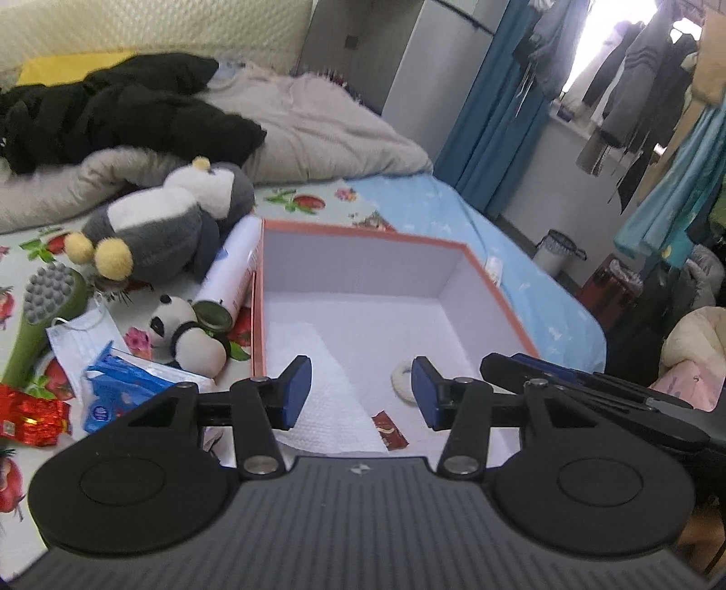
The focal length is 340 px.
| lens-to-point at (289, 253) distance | 442 mm |
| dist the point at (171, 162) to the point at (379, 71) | 1708 mm |
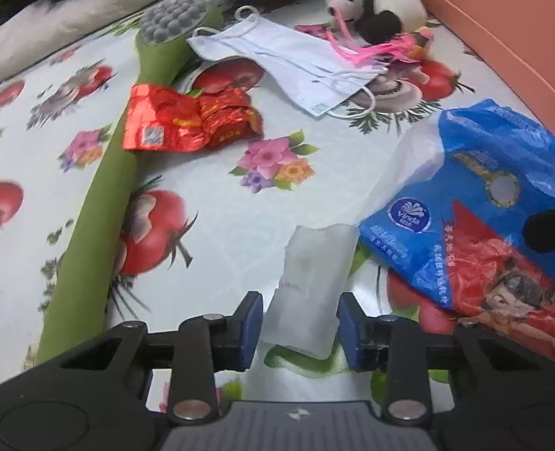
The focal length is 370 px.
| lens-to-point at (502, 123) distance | 142 mm |
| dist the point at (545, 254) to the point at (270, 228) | 152 mm |
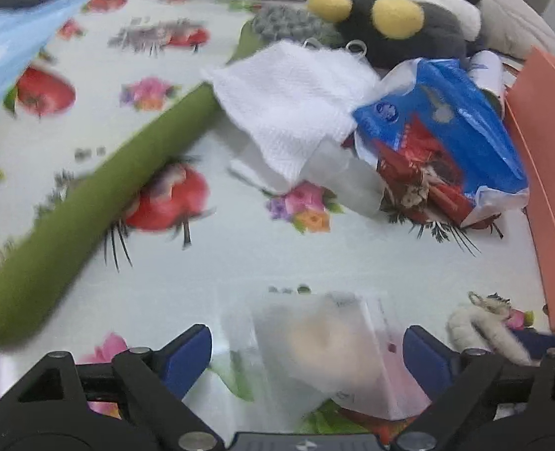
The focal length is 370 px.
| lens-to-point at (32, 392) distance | 74 mm |
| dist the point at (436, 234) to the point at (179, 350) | 220 mm |
